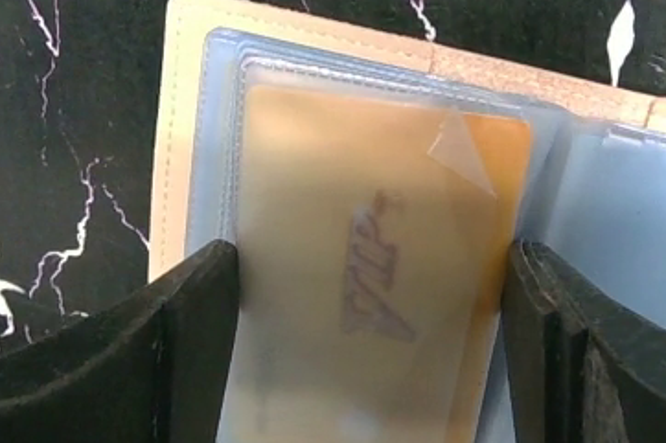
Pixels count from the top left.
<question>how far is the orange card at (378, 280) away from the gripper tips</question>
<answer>roughly 0.005 m</answer>
